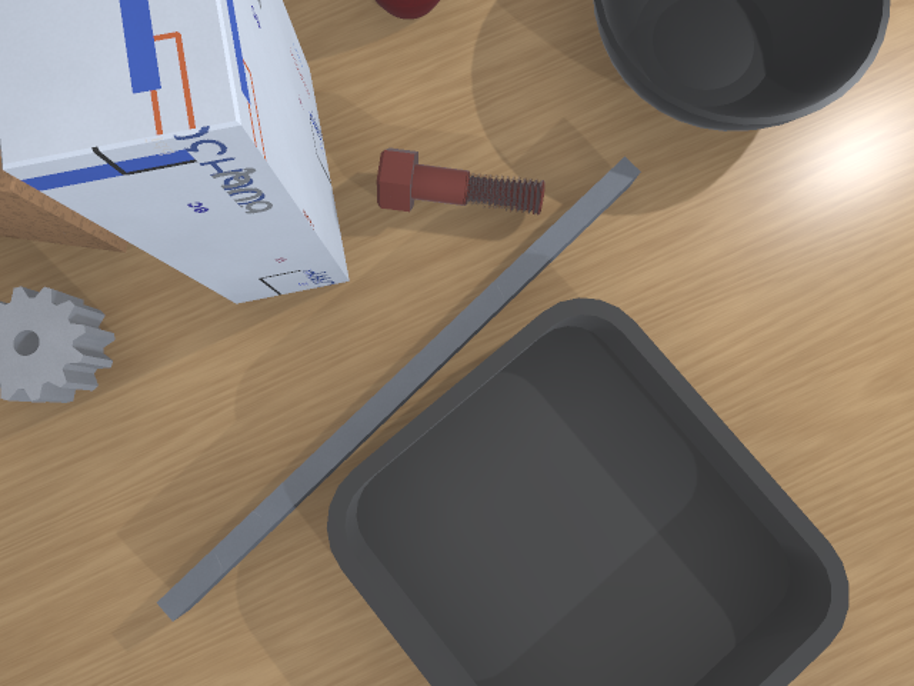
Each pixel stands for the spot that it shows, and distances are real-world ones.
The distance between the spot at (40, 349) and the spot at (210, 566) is 0.114 metres.
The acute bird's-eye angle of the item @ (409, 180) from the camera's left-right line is 7 deg.
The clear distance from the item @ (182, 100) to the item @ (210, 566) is 0.048 metres.
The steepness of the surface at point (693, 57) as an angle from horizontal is 0 deg.
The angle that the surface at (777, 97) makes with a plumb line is 45 deg.
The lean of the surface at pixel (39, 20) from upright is 90 deg.
